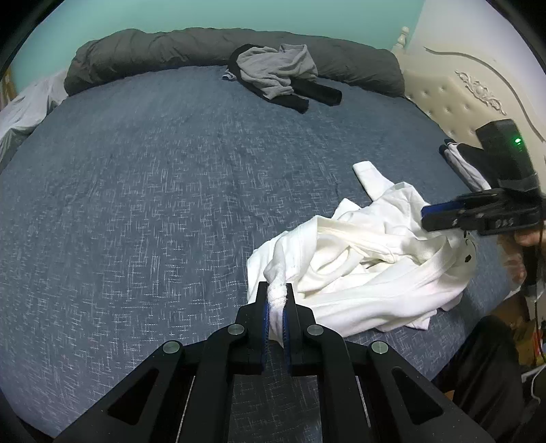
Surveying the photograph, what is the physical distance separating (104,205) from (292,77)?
0.723 metres

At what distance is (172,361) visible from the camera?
0.191 feet

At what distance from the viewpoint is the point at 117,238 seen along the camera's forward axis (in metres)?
0.216

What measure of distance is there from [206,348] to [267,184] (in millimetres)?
284

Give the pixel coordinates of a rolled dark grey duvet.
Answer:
(164, 47)

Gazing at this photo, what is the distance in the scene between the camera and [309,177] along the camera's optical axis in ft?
1.174

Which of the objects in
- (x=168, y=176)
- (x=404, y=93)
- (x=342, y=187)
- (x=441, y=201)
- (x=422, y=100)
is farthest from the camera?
(x=404, y=93)

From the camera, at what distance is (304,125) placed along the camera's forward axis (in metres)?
0.465

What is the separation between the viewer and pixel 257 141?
385 millimetres

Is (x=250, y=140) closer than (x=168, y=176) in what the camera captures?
No

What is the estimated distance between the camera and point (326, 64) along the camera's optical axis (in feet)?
2.571

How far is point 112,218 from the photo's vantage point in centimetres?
22.8

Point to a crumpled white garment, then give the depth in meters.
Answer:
(361,262), 0.211 meters

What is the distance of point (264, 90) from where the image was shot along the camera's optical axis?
0.527 m

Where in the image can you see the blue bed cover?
(153,191)

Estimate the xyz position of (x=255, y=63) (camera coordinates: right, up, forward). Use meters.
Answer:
(-0.066, 0.600, 0.569)

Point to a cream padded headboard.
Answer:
(457, 98)

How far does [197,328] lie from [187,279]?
0.056 meters

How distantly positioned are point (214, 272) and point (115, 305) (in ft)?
0.410

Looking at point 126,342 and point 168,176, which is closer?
point 126,342

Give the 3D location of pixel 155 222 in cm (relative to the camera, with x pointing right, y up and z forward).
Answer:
(-15.3, 1.2, 24.3)
